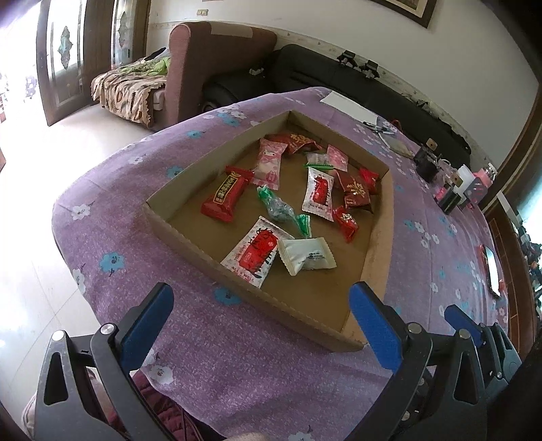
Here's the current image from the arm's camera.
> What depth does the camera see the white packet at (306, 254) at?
17.3 cm
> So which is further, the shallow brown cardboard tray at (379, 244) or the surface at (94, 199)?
the shallow brown cardboard tray at (379, 244)
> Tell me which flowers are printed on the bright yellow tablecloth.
The tablecloth is purple, not yellow.
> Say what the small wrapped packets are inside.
a shallow brown tray
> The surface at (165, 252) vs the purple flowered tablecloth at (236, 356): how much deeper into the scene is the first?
3.4 cm
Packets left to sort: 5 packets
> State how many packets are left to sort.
5 packets
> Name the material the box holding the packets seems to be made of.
cardboard
